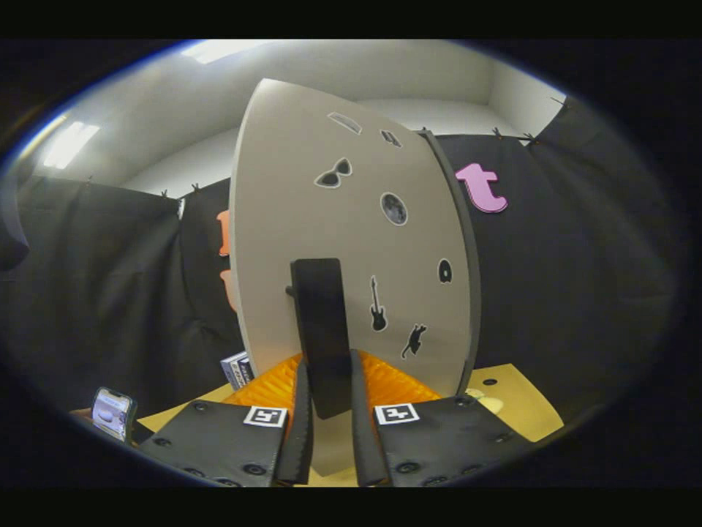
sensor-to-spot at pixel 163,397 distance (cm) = 74.3
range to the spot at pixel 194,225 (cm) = 109.4
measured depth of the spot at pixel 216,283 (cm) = 106.0
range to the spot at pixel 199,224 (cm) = 109.7
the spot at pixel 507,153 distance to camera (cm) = 74.6
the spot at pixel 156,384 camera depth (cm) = 74.4
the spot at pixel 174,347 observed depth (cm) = 92.5
